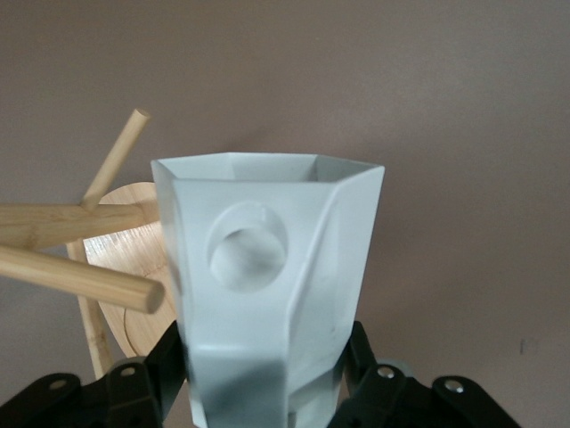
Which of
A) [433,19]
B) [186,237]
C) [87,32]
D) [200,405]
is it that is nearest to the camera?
[186,237]

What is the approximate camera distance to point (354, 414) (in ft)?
0.281

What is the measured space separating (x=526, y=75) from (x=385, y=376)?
1.561ft

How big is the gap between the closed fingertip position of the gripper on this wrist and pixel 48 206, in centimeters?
14.1

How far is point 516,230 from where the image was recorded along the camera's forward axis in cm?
43.3

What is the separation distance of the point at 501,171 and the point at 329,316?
0.410 meters

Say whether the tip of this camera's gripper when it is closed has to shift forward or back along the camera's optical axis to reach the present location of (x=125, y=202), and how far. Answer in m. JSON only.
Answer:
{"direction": "forward", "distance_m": 0.189}

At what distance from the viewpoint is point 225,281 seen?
0.326 feet

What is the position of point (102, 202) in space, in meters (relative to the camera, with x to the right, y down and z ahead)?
(-0.188, -0.015, 0.349)

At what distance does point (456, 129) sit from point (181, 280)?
414 mm

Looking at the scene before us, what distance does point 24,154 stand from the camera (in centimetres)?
34.9

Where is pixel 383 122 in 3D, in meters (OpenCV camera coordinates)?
(0.112, -0.112, 0.403)

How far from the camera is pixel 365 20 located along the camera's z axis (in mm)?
396

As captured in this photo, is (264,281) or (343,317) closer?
(264,281)

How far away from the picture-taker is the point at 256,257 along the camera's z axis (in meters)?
0.100

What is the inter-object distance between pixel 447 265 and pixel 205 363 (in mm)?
381

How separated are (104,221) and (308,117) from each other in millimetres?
240

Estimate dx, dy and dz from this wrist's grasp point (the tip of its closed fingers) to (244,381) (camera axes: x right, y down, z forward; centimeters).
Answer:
(-0.4, -0.8, -5.1)

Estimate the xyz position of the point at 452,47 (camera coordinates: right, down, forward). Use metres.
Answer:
(0.199, -0.205, 0.413)

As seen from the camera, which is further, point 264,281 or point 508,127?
point 508,127

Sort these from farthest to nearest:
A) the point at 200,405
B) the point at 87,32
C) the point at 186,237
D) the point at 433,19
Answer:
the point at 433,19
the point at 87,32
the point at 200,405
the point at 186,237

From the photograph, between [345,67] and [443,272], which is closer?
[345,67]

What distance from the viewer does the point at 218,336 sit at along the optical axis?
0.106 metres

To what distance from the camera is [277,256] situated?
99 mm

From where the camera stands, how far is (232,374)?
0.369ft

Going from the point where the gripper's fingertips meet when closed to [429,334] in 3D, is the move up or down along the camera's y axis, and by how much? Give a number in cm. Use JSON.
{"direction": "down", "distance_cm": 8.1}
